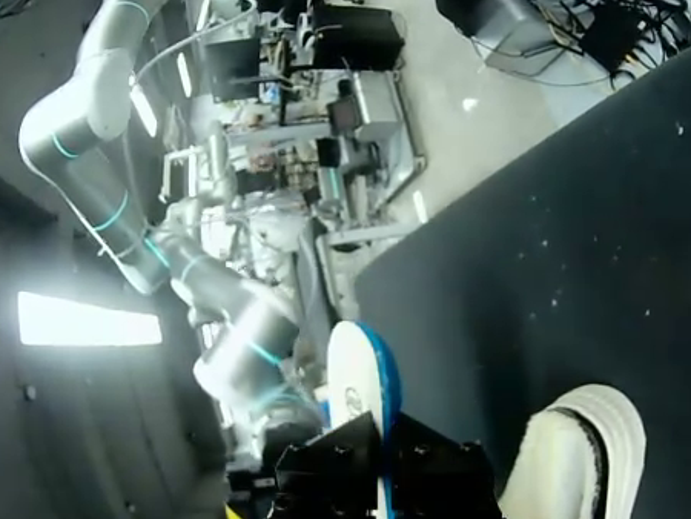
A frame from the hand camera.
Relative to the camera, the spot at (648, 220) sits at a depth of 0.113 meters.
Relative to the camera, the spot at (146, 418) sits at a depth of 3.155 meters.
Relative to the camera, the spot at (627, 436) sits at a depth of 0.112 meters.
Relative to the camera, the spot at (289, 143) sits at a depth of 2.117 meters.
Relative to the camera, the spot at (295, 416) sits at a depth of 0.361 meters.
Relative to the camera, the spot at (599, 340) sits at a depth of 0.152 meters.
